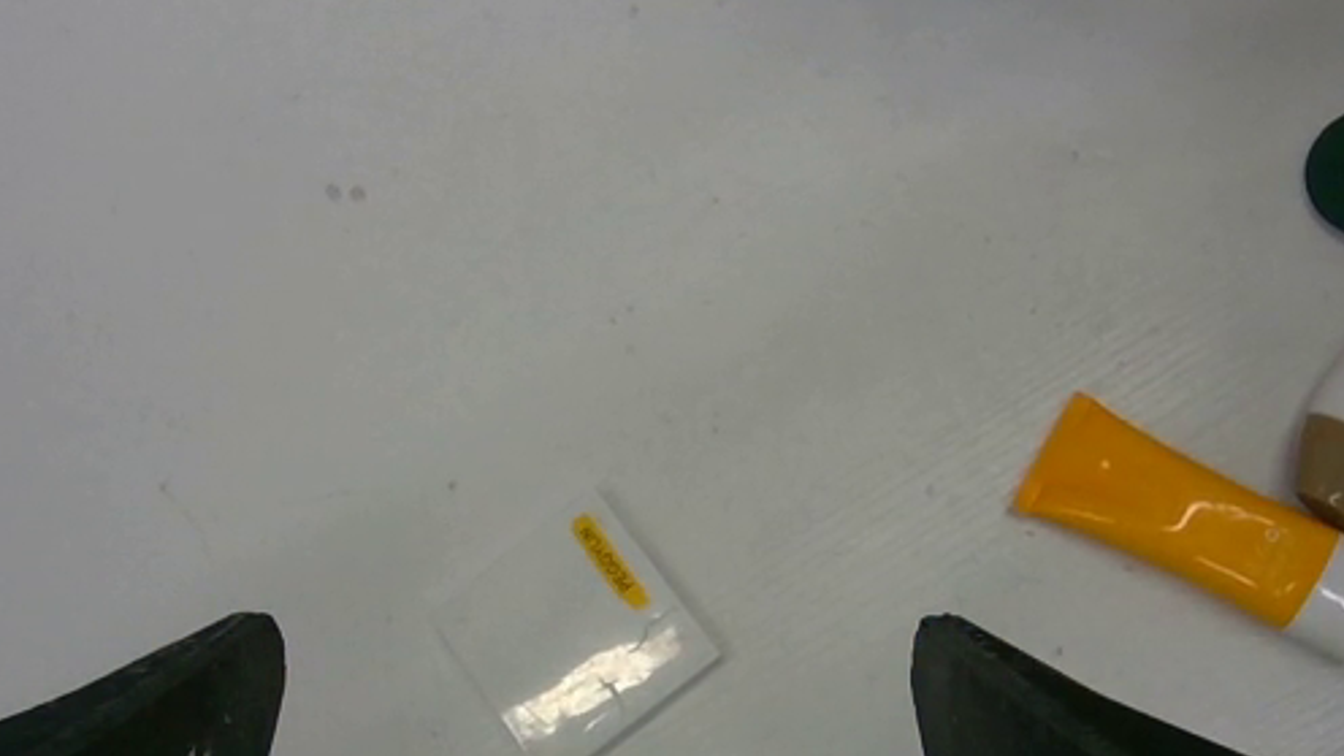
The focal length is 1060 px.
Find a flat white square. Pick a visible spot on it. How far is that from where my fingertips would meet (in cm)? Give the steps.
Where the fingertips would meet: at (594, 637), depth ≈ 14.9 cm
Flat white square: at (575, 670), depth ≈ 36.6 cm
Forward = object depth - fingertip depth = 36.6 - 14.9 = 21.7 cm
Right of the fingertips ≈ -1.5 cm
Down from the fingertips ≈ 3.5 cm
Total distance = √(forward² + right² + down²) = √(21.7² + (-1.5)² + 3.5²) = 22.0 cm
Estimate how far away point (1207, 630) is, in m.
0.339
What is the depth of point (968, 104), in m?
0.387
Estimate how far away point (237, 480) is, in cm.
41.7
